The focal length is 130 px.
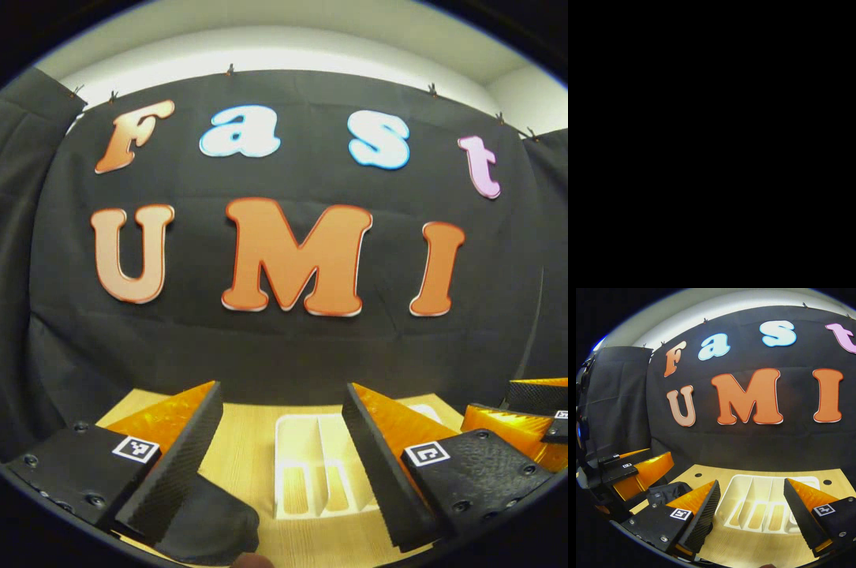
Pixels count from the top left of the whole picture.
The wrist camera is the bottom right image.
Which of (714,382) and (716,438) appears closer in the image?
(714,382)

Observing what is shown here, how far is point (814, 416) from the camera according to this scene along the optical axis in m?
0.43

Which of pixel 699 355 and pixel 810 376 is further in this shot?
pixel 699 355

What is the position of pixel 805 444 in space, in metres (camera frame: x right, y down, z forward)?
(0.439, 0.094, 0.504)

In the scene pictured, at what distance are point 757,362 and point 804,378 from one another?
230 millimetres

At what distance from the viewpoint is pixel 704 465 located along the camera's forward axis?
0.96 m

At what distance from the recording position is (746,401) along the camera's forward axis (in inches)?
22.97

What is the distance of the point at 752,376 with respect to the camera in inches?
20.67

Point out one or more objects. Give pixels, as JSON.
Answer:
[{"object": "black schoolbag", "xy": [668, 492]}]

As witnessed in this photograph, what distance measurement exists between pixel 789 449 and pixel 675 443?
2.841 ft

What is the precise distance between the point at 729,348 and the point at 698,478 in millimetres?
916

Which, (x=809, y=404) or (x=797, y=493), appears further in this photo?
(x=809, y=404)

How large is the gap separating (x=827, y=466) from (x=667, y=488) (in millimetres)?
931

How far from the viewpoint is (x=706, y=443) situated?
844 mm

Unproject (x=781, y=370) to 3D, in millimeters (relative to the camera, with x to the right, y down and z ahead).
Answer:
(267, -296, 441)

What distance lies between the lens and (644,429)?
3.608 ft

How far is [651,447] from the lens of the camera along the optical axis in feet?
3.80

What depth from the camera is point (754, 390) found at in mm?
540
